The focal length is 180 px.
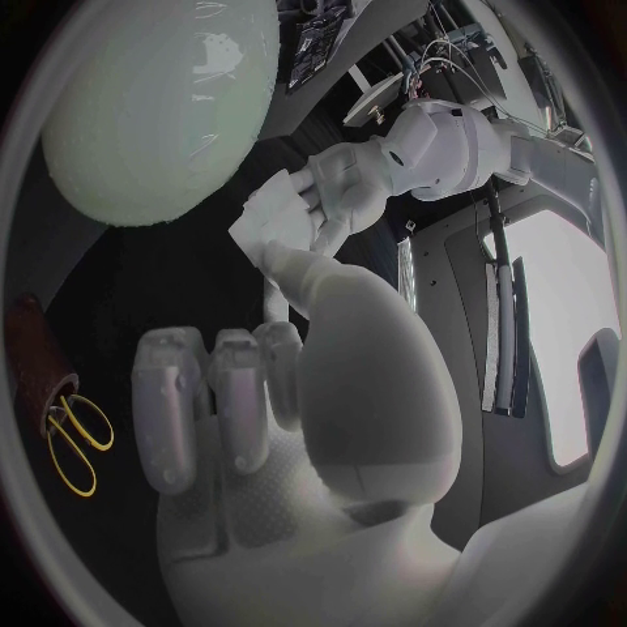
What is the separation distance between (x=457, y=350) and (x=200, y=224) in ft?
6.468

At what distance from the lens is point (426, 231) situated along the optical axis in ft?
8.155

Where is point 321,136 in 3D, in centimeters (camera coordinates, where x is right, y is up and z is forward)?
(12.5, 135.0, 134.7)

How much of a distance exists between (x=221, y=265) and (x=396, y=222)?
2.926 meters

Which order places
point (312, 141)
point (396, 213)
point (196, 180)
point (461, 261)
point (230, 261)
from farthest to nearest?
point (396, 213), point (461, 261), point (312, 141), point (230, 261), point (196, 180)

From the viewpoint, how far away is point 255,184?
0.706 m

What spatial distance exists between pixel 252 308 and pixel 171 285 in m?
0.291

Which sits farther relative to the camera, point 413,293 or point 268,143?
point 413,293

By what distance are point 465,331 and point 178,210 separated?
199.7cm

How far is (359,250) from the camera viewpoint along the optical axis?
1468 mm

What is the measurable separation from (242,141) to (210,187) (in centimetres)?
3.1

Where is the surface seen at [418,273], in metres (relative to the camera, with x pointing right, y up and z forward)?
(1.520, 0.442, 2.133)

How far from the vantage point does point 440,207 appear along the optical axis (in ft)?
7.464

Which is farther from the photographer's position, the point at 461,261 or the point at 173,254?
the point at 461,261

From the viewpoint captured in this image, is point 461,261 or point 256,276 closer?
point 256,276

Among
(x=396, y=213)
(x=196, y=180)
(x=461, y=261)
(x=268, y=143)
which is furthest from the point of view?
(x=396, y=213)

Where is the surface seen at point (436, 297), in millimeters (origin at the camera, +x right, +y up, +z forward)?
(1497, 153, 1731)

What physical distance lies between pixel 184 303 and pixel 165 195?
494 millimetres

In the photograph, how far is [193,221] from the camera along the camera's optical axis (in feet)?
1.610

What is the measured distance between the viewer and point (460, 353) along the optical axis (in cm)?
122.9

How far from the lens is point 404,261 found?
2436 millimetres

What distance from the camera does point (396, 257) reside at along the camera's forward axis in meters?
2.418

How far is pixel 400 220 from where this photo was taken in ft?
8.425
